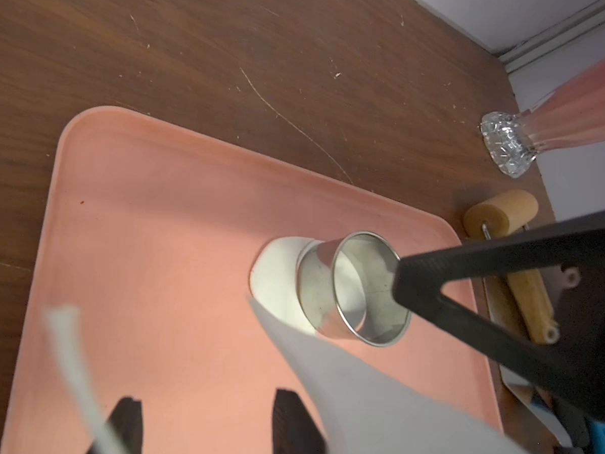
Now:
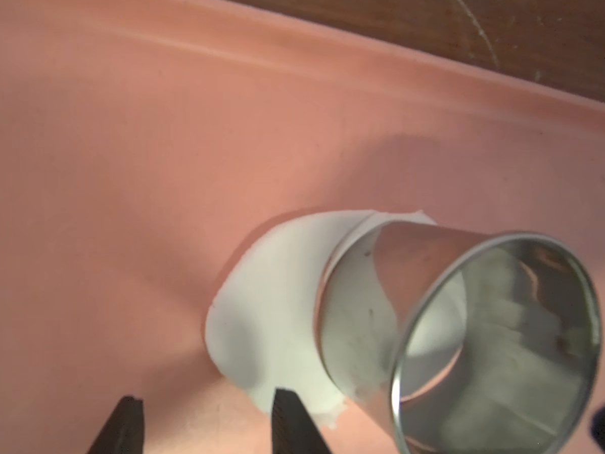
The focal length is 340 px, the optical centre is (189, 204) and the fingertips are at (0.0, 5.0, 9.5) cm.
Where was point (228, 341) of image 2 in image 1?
[257, 289]
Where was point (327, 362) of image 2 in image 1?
[303, 307]
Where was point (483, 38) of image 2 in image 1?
[345, 174]
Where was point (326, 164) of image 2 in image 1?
[289, 217]
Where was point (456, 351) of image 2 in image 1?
[364, 311]
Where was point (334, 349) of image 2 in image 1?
[306, 299]
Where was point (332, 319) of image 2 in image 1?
[304, 284]
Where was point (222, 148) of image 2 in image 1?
[248, 207]
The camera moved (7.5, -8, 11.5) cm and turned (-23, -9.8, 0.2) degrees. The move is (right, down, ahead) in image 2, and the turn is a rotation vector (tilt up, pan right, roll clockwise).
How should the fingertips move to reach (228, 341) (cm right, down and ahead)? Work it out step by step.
Same point in image 1: (257, 289)
Lens distortion: small
With the camera's turn undone = (257, 289) rotated by (23, 9.8, -0.2) degrees = (319, 150)
Disparity in y = 150 - 341 = -191 px
Pixels from centre = 150 - 204 = -54 px
Depth = (focal length × move down - pixels from centre × move ahead) / disparity = (340 × (-8) - (-54) × 11.5) / (-191) = (-2720 - (-621)) / (-191) = -2099 / (-191) = 11.0 cm
Right of the camera ≈ 1.2 cm
Down from the camera ≈ 4.1 cm
From the fingertips = (right, down, depth) - fingertips = (1.2, 4.1, 11.0) - (0.0, 5.0, 9.5) = (1.2, -0.9, 1.5) cm
Is that point where the fingertips would close? no
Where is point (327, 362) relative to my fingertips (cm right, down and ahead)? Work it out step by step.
Same point in image 1: (303, 307)
Lens distortion: small
With the camera's turn undone = (303, 307) rotated by (23, 9.8, -0.2) degrees = (367, 169)
Disparity in y = 169 - 362 = -193 px
Pixels from centre = 169 - 204 = -35 px
Depth = (focal length × move down - pixels from centre × move ahead) / disparity = (340 × (-8) - (-35) × 11.5) / (-193) = (-2720 - (-402.5)) / (-193) = -2317.5 / (-193) = 12.0 cm
Right of the camera ≈ 4.8 cm
Down from the camera ≈ 5.2 cm
From the fingertips = (right, down, depth) - fingertips = (4.8, 5.2, 12.0) - (0.0, 5.0, 9.5) = (4.8, 0.2, 2.5) cm
Is that point where the fingertips would close? no
